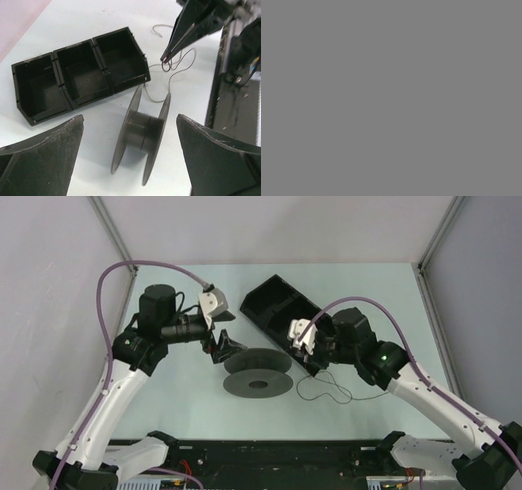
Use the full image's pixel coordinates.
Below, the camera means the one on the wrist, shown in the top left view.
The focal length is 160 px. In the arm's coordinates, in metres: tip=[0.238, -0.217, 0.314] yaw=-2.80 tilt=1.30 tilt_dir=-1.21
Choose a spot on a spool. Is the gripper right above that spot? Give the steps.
Spool: at (142, 130)
Going straight down, the gripper lands at: (135, 146)
Gap right in the picture ≈ 0.016 m
Gap up in the picture ≈ 0.027 m
Picture right, in the arm's axes = (cos(yaw), sin(yaw)) = (cos(-2.80), sin(-2.80)) = (-0.942, -0.335)
Picture up, in the arm's axes = (-sin(yaw), cos(yaw)) = (0.335, -0.942)
Move = gap right × picture right + gap up × picture up = 0.016 × (-0.942, -0.335) + 0.027 × (0.335, -0.942) = (-0.006, -0.031) m
Target = tip + move = (0.238, -0.217) + (-0.006, -0.031) = (0.232, -0.248) m
Length of the move = √((-0.006)² + (-0.031)²) = 0.032 m
Lined up (within 0.02 m)? 0.032 ≥ 0.02, so no
